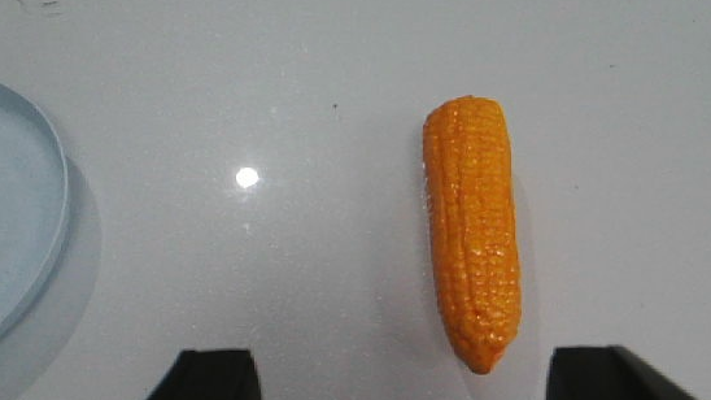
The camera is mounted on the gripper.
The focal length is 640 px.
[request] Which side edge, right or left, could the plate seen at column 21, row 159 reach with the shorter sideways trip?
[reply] left
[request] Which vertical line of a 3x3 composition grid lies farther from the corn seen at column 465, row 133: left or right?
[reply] left
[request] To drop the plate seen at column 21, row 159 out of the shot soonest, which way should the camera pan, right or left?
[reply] right
